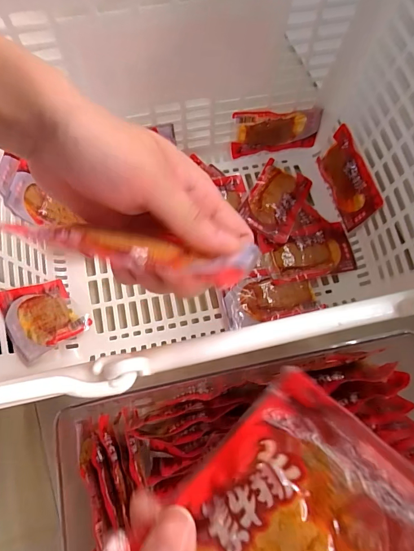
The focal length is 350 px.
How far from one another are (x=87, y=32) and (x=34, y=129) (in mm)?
196

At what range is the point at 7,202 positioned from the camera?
13.31 inches

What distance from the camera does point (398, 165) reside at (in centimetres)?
35.3

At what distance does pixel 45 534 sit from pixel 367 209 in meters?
0.468

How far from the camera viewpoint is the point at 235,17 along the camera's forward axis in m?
0.316

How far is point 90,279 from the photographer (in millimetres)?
415

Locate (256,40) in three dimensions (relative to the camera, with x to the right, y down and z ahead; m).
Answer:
(0.048, -0.227, 0.342)

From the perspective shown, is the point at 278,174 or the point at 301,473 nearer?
the point at 301,473

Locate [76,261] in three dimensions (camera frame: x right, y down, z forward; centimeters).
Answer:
(-15.4, -1.7, 41.8)

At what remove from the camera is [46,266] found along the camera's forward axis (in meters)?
0.395

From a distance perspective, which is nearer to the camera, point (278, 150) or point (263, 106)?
point (263, 106)

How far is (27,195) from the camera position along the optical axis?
363mm

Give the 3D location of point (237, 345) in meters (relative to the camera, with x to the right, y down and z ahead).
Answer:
(0.016, 0.036, 0.179)

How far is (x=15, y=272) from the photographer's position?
333mm

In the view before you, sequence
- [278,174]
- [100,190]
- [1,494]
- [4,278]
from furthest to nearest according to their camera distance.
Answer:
1. [278,174]
2. [1,494]
3. [4,278]
4. [100,190]

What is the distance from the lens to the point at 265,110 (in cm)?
40.9

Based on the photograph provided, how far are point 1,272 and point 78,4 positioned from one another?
230 mm

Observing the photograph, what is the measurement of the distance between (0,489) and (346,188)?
0.500 metres

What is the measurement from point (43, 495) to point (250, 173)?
430 mm

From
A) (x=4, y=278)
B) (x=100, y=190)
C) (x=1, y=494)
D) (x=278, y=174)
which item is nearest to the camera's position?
(x=100, y=190)

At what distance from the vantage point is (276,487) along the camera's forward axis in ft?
0.403

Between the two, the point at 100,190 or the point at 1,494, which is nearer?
the point at 100,190

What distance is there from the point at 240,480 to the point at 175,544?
0.030 metres
